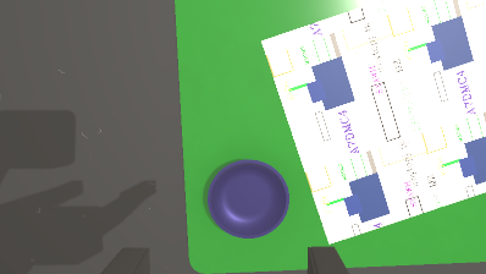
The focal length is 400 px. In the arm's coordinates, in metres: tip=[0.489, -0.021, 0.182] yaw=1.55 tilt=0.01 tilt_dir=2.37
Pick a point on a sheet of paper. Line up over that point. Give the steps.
Sheet of paper: pixel (442, 92)
Where the gripper would land: (247, 122)
Offset right in the image ≈ 0.186 m
Offset up in the image ≈ 0.029 m
Image right, in the arm's axes = (cos(yaw), sin(yaw)) = (cos(1.55), sin(1.55)) = (0.021, 1.000)
Image up, in the arm's axes = (-sin(yaw), cos(yaw)) = (-1.000, 0.021)
Move = offset right * image right + offset up * image up = 0.186 * (0.021, 1.000) + 0.029 * (-1.000, 0.021) = (-0.025, 0.187) m
New position = tip + move = (0.489, -0.021) + (-0.025, 0.187) = (0.464, 0.166) m
Length of the move = sqrt((-0.025)^2 + 0.187^2) = 0.189 m
Lined up already (within 0.02 m)? 0.189 >= 0.02, so no
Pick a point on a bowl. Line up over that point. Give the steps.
Bowl: pixel (248, 198)
Where the gripper would land: (247, 122)
Offset right in the image ≈ 0.002 m
Offset up in the image ≈ -0.074 m
Image right, in the arm's axes = (cos(yaw), sin(yaw)) = (cos(1.55), sin(1.55)) = (0.021, 1.000)
Image up, in the arm's axes = (-sin(yaw), cos(yaw)) = (-1.000, 0.021)
Move = offset right * image right + offset up * image up = 0.002 * (0.021, 1.000) + (-0.074) * (-1.000, 0.021) = (0.074, 0.000) m
New position = tip + move = (0.489, -0.021) + (0.074, 0.000) = (0.563, -0.021) m
Length of the move = sqrt(0.074^2 + 0.000^2) = 0.074 m
Lined up already (within 0.02 m)? 0.074 >= 0.02, so no
